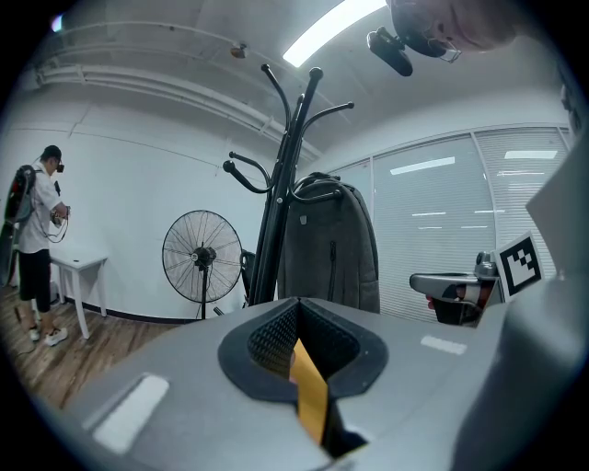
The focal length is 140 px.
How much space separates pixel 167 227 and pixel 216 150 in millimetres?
1174

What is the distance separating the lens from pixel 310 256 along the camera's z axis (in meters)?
0.333

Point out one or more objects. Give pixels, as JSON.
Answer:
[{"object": "standing fan", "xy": [203, 258]}, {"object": "person", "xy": [37, 240]}]

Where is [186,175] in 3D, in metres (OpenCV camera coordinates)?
(-1.329, -0.705, 1.348)

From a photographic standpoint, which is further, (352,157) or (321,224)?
(352,157)

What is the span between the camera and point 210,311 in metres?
1.485

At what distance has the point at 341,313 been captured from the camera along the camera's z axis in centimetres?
8.1

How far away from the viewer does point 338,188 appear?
0.895 ft

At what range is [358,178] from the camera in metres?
1.497

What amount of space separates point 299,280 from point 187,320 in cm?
190.6

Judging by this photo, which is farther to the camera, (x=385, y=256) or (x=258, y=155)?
(x=258, y=155)

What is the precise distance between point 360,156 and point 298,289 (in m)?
1.749

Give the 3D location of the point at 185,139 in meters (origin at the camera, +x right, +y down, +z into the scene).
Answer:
(-1.415, -1.204, 1.285)

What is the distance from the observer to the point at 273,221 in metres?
0.277

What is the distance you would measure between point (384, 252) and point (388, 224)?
273mm

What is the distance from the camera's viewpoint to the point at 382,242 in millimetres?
1195

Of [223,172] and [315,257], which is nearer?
[315,257]

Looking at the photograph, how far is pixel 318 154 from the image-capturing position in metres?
2.006
